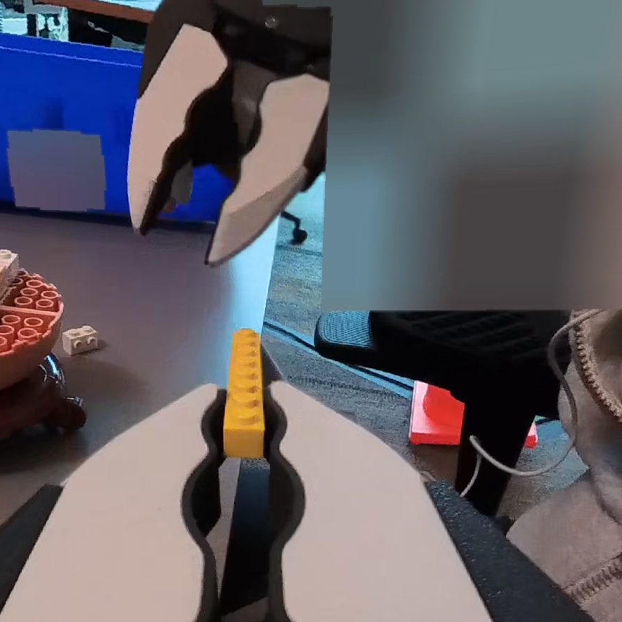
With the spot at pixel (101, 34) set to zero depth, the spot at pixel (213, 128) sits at -65.2 inches.
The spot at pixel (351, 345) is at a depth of 17.4 inches.
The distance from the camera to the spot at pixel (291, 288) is 84.7 inches.
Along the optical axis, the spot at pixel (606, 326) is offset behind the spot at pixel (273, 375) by 3.3 inches.
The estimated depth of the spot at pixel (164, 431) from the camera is 4.1 inches.
